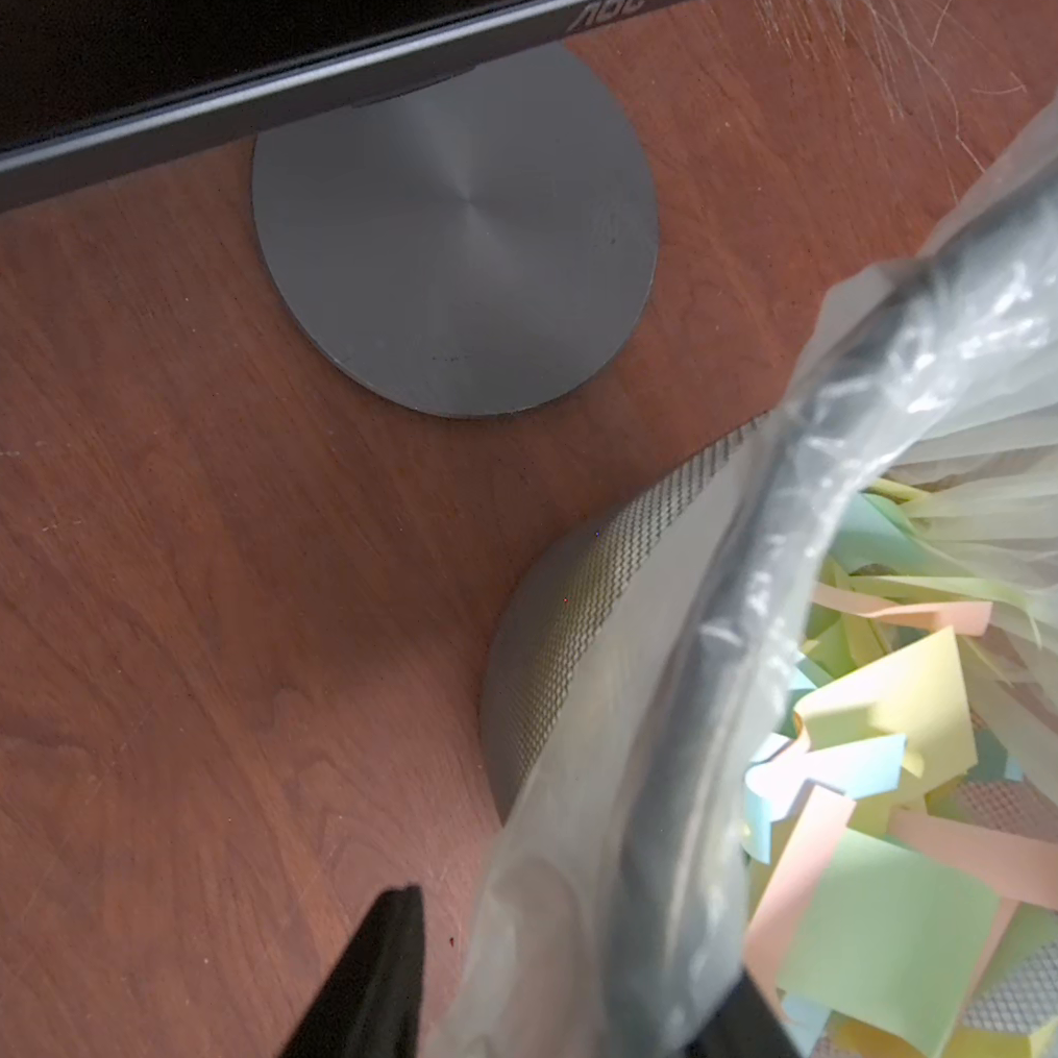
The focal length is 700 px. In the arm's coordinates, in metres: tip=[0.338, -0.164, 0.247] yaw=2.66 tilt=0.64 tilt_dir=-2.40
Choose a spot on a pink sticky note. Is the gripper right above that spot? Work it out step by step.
Pink sticky note: pixel (822, 820)
Spot straight below the gripper: (546, 896)
Offset right in the image ≈ 0.103 m
Offset up in the image ≈ -0.022 m, after correcting for the viewing angle (in raw pixels, the point is above the landing spot)
Image right, in the arm's axes = (cos(yaw), sin(yaw)) = (cos(2.66), sin(2.66)) = (-0.886, 0.463)
Image up, in the arm's axes = (-sin(yaw), cos(yaw)) = (-0.463, -0.886)
Move = offset right × image right + offset up × image up = 0.103 × (-0.886, 0.463) + (-0.022) × (-0.463, -0.886) = (-0.081, 0.067) m
New position = tip + move = (0.338, -0.164) + (-0.081, 0.067) = (0.257, -0.097) m
Distance to move = √((-0.081)² + 0.067²) = 0.105 m
Lined up (within 0.02 m)? 0.105 ≥ 0.02, so no
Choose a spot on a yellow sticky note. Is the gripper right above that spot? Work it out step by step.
Yellow sticky note: pixel (900, 694)
Spot straight below the gripper: (546, 896)
Offset right in the image ≈ 0.128 m
Offset up in the image ≈ 0.010 m
Image right, in the arm's axes = (cos(yaw), sin(yaw)) = (cos(2.66), sin(2.66)) = (-0.886, 0.463)
Image up, in the arm's axes = (-sin(yaw), cos(yaw)) = (-0.463, -0.886)
Move = offset right × image right + offset up × image up = 0.128 × (-0.886, 0.463) + 0.010 × (-0.463, -0.886) = (-0.118, 0.050) m
New position = tip + move = (0.338, -0.164) + (-0.118, 0.050) = (0.220, -0.114) m
Distance to move = √((-0.118)² + 0.050²) = 0.128 m
Lined up (within 0.02 m)? 0.128 ≥ 0.02, so no
